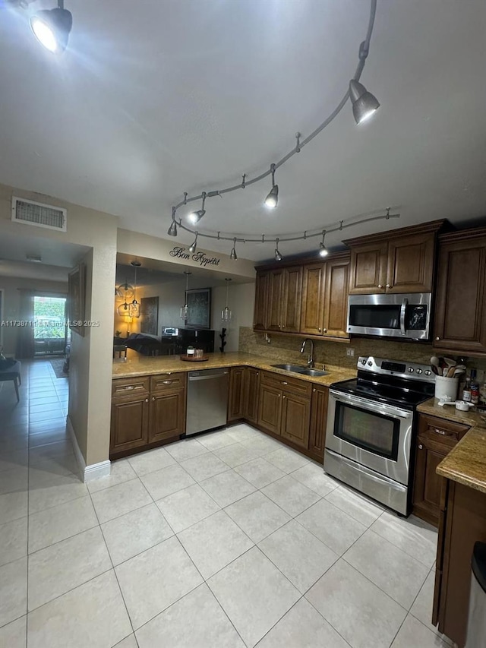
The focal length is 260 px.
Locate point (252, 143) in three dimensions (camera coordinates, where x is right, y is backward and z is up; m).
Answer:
(0.05, -1.39, 0.95)

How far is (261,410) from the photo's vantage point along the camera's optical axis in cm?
356

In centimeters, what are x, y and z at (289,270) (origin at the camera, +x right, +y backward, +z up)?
(64, -362, 73)

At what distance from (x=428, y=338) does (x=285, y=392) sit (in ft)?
5.27

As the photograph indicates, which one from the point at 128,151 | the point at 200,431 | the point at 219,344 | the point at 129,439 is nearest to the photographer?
the point at 128,151

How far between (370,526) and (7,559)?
2.49 m

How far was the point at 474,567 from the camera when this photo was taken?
1.08 metres

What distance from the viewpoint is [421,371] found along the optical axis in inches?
102

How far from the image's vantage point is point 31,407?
405cm

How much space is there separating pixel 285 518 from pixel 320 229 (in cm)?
259

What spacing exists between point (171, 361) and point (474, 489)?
3.03 metres

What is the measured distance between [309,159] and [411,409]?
1989 mm

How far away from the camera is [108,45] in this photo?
0.92 meters

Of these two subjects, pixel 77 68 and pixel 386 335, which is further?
pixel 386 335

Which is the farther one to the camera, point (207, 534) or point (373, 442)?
point (373, 442)

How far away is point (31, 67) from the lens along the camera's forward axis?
101 centimetres

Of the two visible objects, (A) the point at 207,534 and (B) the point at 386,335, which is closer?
(A) the point at 207,534

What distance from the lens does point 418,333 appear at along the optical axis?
236 centimetres

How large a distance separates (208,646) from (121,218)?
301 cm

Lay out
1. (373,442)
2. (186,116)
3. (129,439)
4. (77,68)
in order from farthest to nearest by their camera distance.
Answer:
1. (129,439)
2. (373,442)
3. (186,116)
4. (77,68)

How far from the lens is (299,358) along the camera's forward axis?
3.82 m

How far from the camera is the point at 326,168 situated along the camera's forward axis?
1587 mm

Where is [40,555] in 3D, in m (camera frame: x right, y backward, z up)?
(-1.28, -1.67, -1.47)
